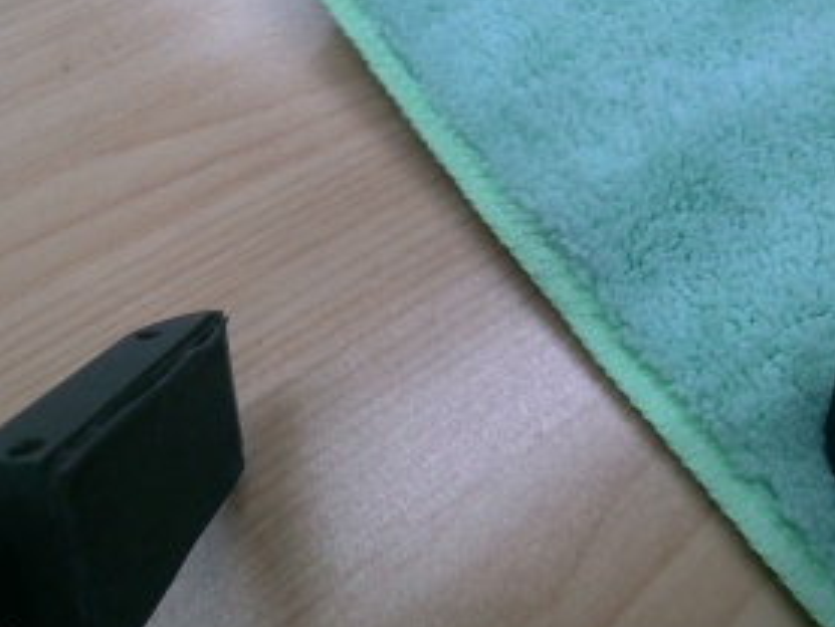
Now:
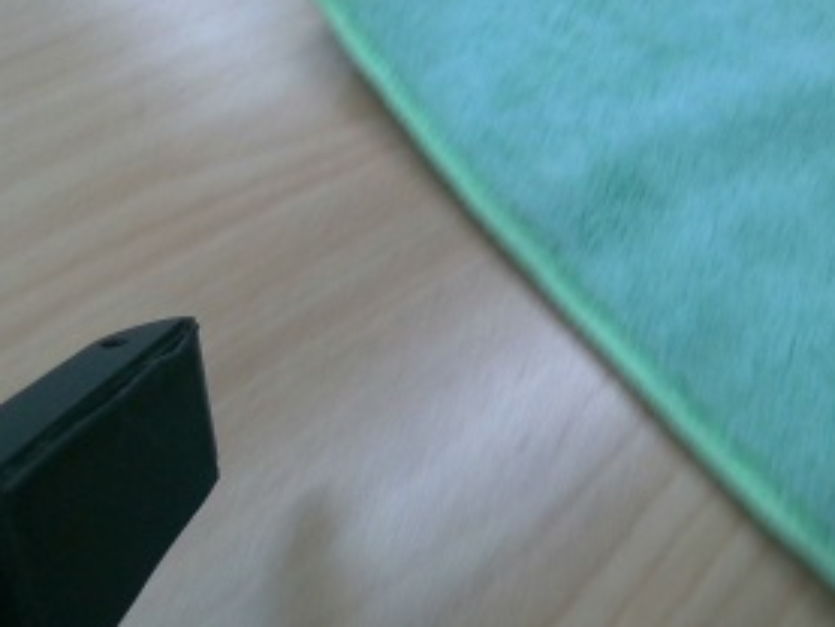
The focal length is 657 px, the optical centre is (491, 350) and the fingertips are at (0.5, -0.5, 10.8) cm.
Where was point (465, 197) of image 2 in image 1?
[474, 196]
